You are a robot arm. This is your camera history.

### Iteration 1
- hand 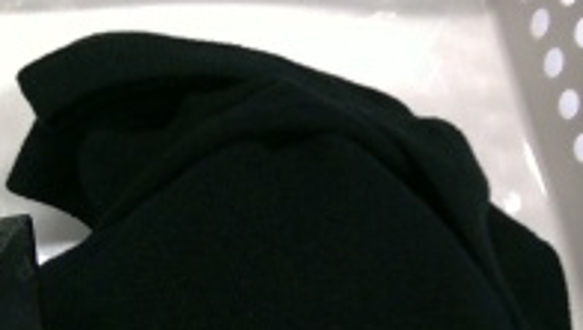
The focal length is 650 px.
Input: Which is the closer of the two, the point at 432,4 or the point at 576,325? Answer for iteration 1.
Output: the point at 576,325
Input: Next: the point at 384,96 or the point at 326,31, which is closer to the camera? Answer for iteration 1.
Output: the point at 384,96

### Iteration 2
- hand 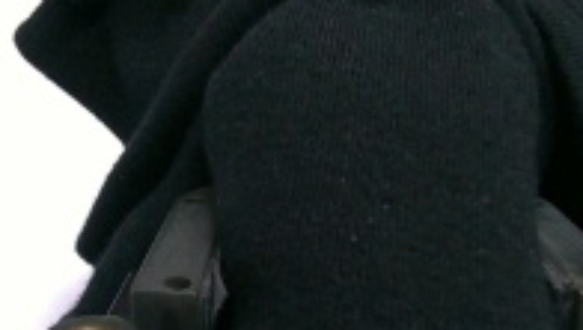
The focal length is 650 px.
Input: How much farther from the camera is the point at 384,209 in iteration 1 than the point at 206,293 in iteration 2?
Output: 5.1 centimetres
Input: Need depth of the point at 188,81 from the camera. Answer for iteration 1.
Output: 14.2 centimetres
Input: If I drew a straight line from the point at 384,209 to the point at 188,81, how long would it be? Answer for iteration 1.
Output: 5.1 centimetres
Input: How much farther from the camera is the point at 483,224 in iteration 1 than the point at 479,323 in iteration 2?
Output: 7.2 centimetres
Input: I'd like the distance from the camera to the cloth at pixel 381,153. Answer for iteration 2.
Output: 7.7 centimetres
